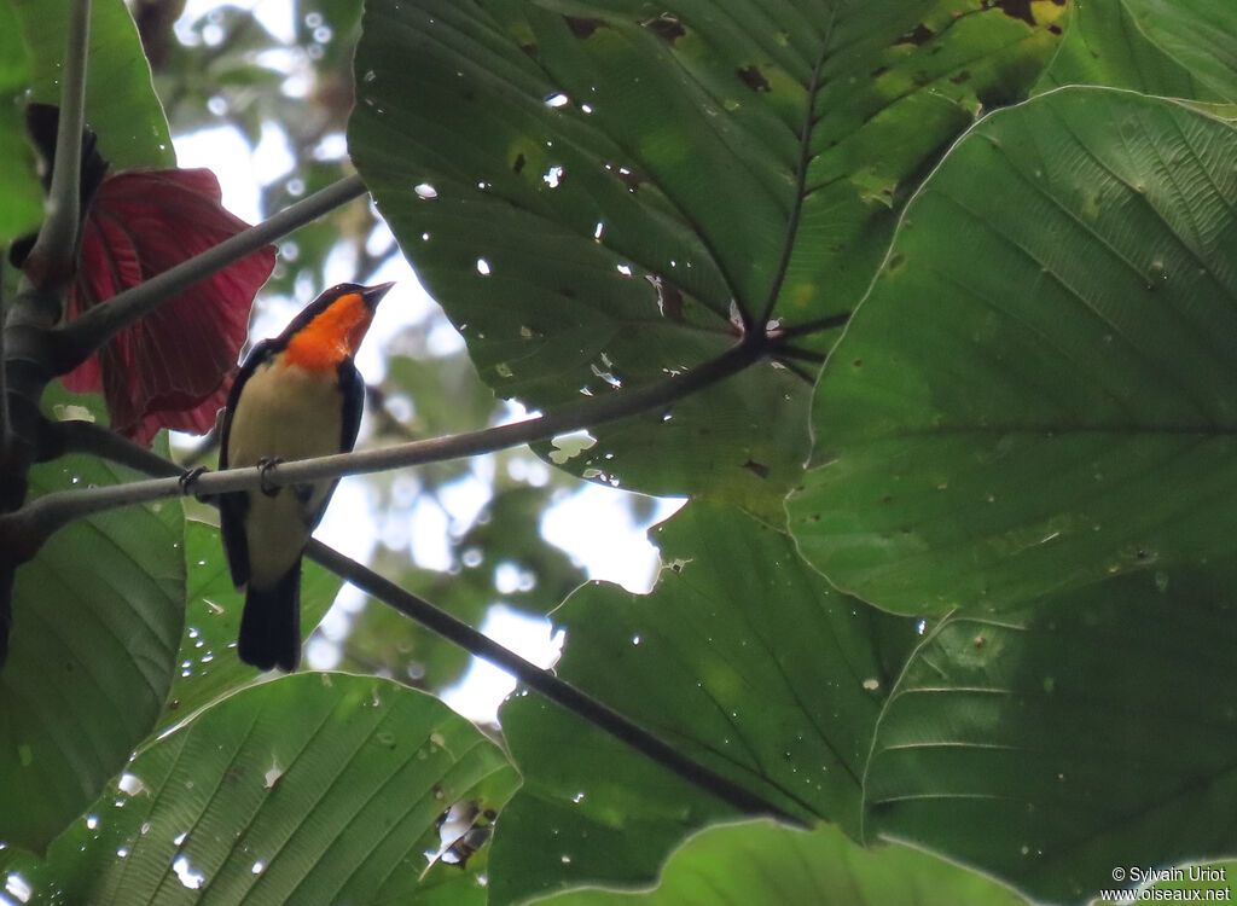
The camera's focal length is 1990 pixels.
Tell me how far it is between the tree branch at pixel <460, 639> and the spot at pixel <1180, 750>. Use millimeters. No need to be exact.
Around 289 millimetres.
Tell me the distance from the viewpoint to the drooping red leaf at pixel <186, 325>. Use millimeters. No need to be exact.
Around 922 millimetres.
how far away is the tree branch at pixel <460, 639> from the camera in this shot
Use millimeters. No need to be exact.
Around 818 millimetres.
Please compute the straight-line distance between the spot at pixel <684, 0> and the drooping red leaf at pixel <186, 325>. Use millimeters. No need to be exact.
Around 282 millimetres.
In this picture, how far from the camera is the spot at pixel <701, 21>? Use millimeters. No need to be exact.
Around 817 millimetres.
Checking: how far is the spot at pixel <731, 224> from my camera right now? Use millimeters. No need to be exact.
Around 857 millimetres.
